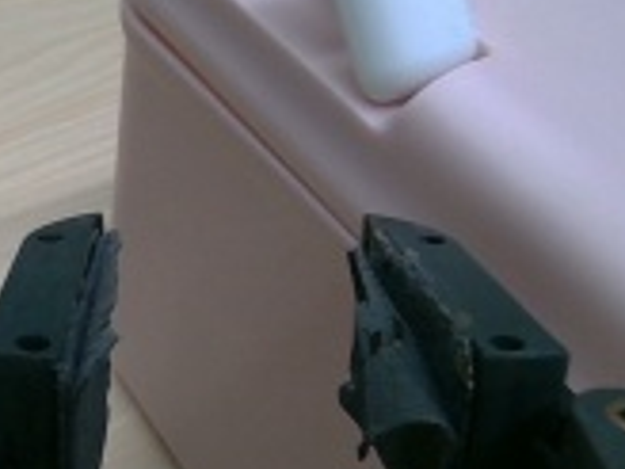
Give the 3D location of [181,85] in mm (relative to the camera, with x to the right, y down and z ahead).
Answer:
(-27, -30, 165)

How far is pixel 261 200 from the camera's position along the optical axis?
0.16 metres

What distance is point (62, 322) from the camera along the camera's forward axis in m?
0.08

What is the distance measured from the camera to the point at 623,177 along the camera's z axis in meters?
0.12

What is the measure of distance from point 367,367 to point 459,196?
0.114ft

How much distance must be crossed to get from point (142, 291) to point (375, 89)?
10.3 cm

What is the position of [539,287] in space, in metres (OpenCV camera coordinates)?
(0.029, 0.007, 0.114)

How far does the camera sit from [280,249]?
160 millimetres

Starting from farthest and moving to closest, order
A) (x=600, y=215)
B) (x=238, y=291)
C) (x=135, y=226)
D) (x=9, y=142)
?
1. (x=9, y=142)
2. (x=135, y=226)
3. (x=238, y=291)
4. (x=600, y=215)

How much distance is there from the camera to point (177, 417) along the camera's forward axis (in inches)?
8.72

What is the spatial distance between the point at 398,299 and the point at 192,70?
3.34 inches

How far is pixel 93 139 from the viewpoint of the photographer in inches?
12.81

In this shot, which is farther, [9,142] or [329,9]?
[9,142]

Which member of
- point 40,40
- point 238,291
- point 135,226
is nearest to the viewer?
point 238,291

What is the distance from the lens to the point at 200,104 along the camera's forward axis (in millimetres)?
162

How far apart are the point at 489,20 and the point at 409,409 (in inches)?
3.33

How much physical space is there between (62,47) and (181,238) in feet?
0.69

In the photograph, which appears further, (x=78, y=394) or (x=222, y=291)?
(x=222, y=291)

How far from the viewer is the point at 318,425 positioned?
17.0 cm

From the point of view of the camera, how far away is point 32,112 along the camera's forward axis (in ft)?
1.07

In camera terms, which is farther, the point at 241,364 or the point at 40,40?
the point at 40,40

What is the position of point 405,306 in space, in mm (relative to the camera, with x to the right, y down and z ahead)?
(10, 8, 93)

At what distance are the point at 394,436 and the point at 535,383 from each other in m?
0.01
